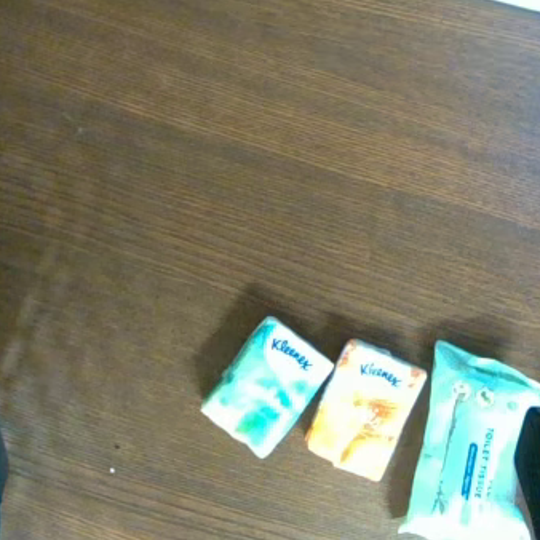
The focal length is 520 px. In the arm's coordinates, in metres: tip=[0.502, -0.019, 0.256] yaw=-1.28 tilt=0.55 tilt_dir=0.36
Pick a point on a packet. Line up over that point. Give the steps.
Packet: at (376, 385)
Where the gripper would land: (280, 345)
Gap right in the image ≈ 0.061 m
Gap up in the image ≈ -0.024 m
Image right, in the arm's axes = (cos(yaw), sin(yaw)) = (cos(-1.28), sin(-1.28)) = (0.287, -0.958)
Image up, in the arm's axes = (-sin(yaw), cos(yaw)) = (0.958, 0.287)
Move = gap right × image right + gap up × image up = 0.061 × (0.287, -0.958) + (-0.024) × (0.958, 0.287) = (-0.005, -0.065) m
Goal = tip + move = (0.502, -0.019) + (-0.005, -0.065) = (0.497, -0.084) m
Length of the move = √((-0.005)² + (-0.065)²) = 0.065 m
Already lined up (within 0.02 m)? 0.065 ≥ 0.02, so no
